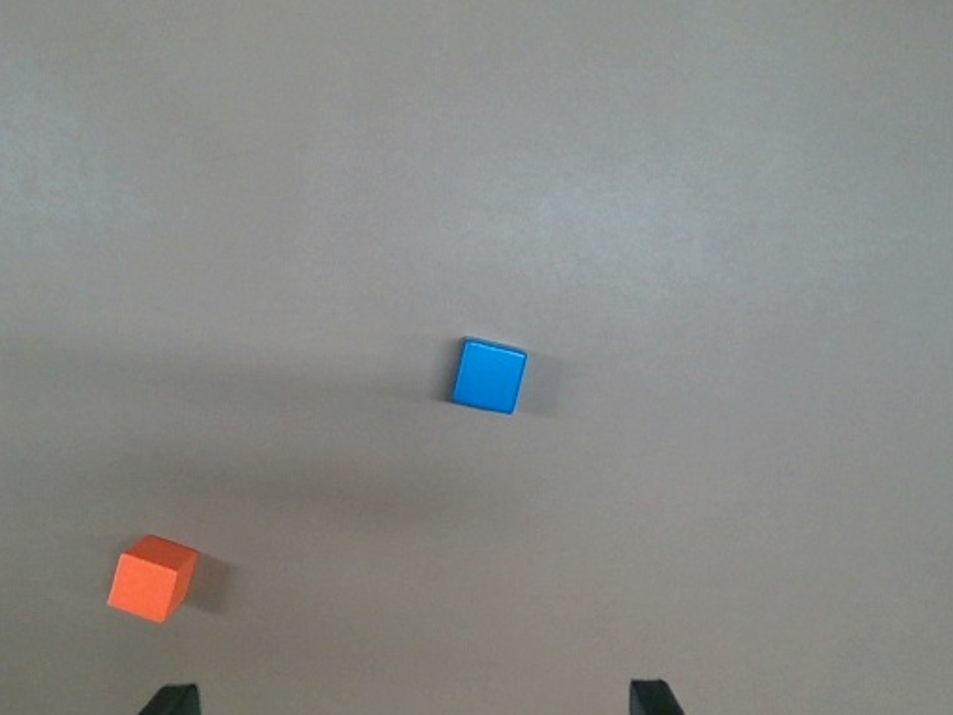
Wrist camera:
If the orange-red cube seen at (152, 577) is struck on the side facing away from the blue block seen at (490, 374), which way does it get knocked from the camera's view, right or left?
right
If the robot clears objects from left to right in the image, which does it pick first, the blue block seen at (490, 374) or the orange-red cube seen at (152, 577)?
the orange-red cube
